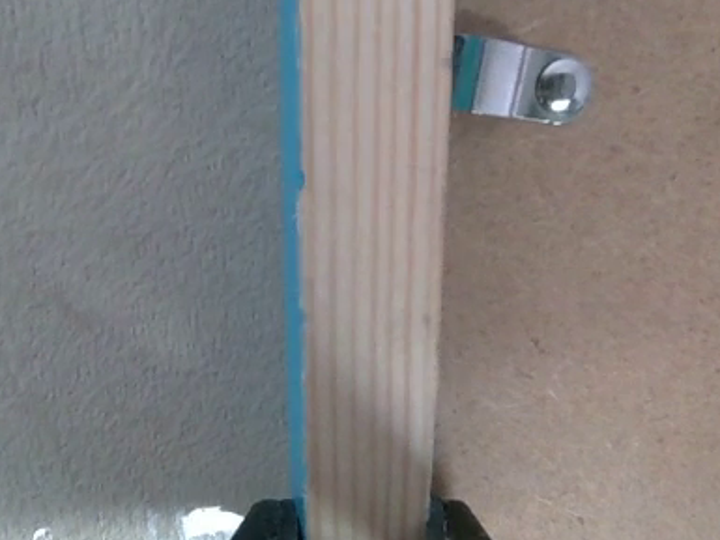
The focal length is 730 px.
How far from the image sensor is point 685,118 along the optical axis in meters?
0.088

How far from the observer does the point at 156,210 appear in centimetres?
8.7

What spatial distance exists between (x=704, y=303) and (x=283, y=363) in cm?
5.5

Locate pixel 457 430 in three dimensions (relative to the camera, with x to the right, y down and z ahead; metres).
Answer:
(0.013, 0.021, 0.095)

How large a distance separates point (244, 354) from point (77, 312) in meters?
0.021

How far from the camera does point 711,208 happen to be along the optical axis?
9.1 centimetres

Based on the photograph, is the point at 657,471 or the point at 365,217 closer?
the point at 365,217

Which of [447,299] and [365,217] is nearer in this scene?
[365,217]

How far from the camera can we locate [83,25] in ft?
0.262

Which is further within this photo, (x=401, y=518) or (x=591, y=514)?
(x=591, y=514)

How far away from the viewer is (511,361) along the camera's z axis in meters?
0.093

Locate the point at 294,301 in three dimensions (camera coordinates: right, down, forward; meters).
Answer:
(-0.007, 0.003, 0.079)

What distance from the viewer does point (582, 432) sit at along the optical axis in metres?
0.097

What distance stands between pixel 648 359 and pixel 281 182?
53mm

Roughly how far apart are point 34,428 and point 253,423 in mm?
28

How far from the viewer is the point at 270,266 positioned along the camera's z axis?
92 mm

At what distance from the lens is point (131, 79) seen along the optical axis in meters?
0.082

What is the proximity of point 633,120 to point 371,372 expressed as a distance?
0.145 feet

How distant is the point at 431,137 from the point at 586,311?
0.037m

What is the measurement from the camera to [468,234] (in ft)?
0.288

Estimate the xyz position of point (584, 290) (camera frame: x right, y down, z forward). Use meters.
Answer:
(0.028, 0.003, 0.092)
